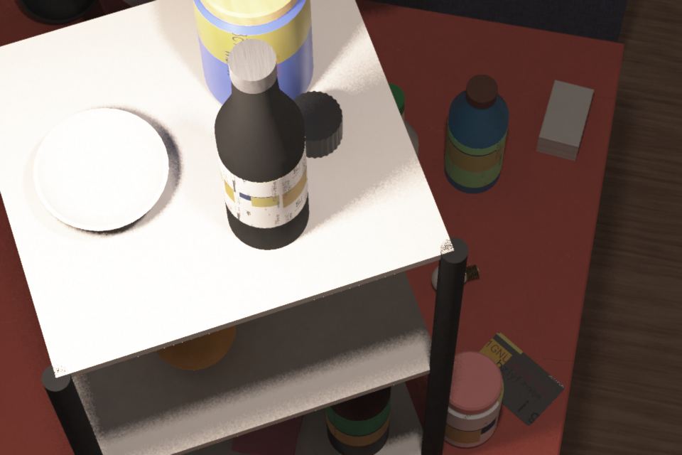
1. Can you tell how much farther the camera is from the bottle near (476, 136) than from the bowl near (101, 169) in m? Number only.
0.43
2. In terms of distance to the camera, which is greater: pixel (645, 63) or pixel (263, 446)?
pixel (645, 63)
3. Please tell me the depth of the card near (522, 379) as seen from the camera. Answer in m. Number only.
1.90
